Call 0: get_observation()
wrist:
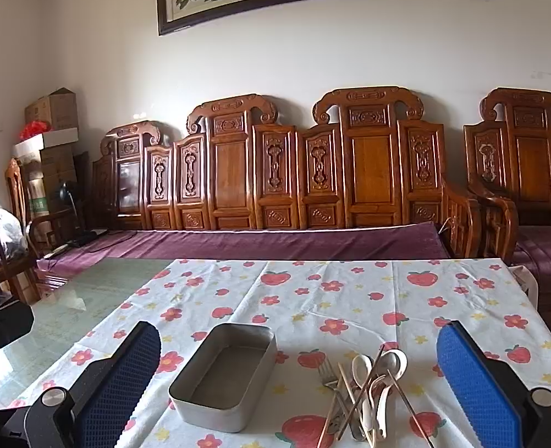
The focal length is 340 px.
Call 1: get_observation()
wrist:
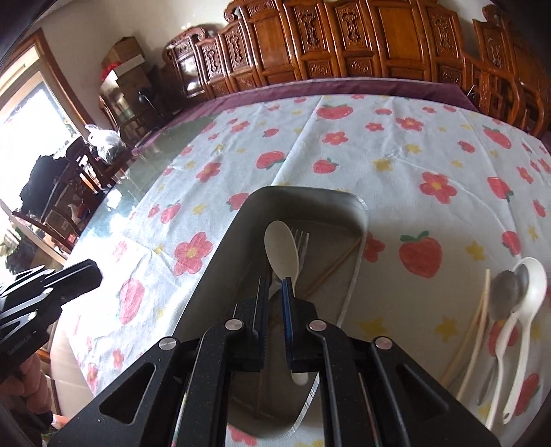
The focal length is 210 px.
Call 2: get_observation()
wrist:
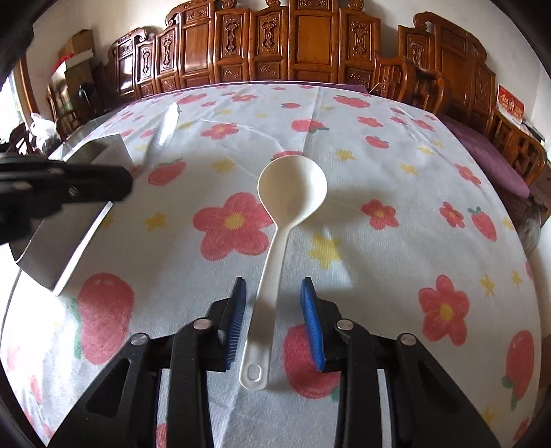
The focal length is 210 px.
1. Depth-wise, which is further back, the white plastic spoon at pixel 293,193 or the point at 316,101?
the point at 316,101
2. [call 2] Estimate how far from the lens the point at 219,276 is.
13.8 cm
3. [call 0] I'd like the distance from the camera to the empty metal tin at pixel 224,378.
54.4 cm
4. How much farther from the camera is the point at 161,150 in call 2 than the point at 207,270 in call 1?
8.0 cm
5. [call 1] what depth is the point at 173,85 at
130.1 cm
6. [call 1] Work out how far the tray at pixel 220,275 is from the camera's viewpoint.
19.4 cm
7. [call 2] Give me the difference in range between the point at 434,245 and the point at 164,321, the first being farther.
2.7 cm
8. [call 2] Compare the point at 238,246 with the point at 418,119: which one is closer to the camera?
the point at 238,246
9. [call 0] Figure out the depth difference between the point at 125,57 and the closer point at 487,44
59.8 cm
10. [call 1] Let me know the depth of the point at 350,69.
79.8 cm
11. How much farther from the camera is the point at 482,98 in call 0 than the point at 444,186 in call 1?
111.3 cm
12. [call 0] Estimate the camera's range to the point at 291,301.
77.7 cm
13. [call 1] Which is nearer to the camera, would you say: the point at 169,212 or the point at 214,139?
the point at 169,212
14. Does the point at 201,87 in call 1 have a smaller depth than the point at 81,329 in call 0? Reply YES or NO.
NO
